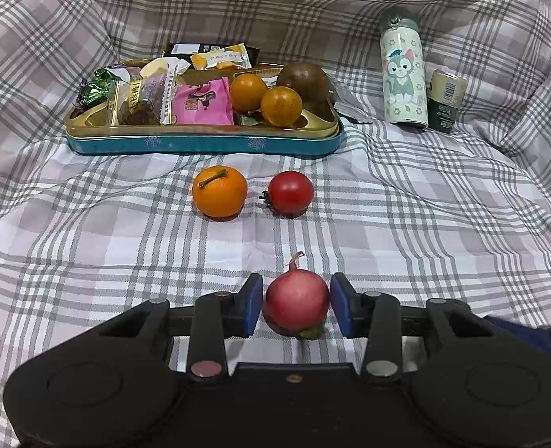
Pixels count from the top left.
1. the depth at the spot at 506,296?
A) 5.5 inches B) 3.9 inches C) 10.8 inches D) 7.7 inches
D
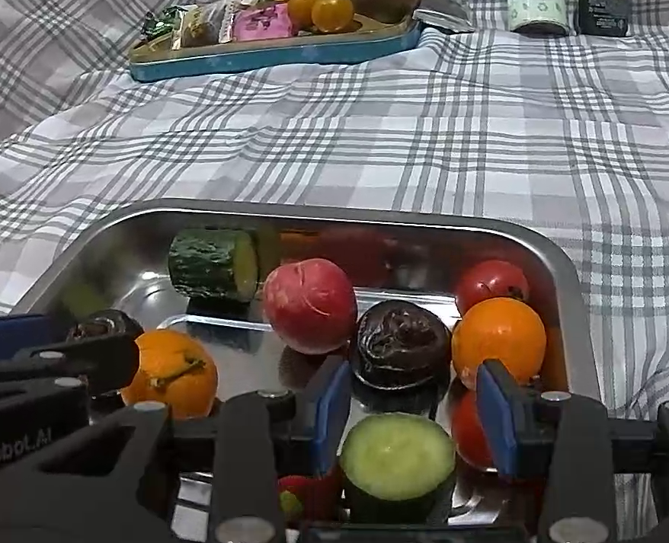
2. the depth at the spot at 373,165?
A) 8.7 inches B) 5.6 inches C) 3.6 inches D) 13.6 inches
D
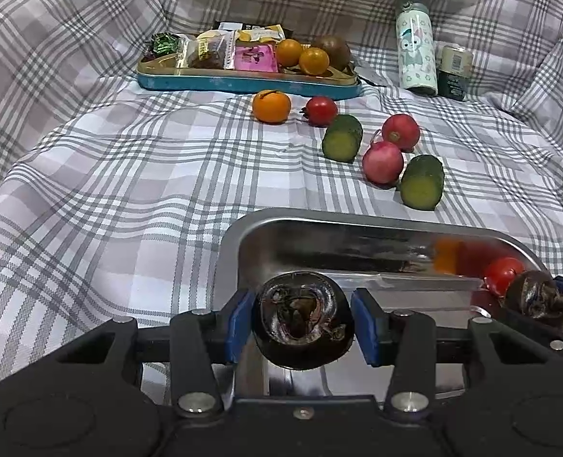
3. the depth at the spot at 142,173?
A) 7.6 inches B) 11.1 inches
B
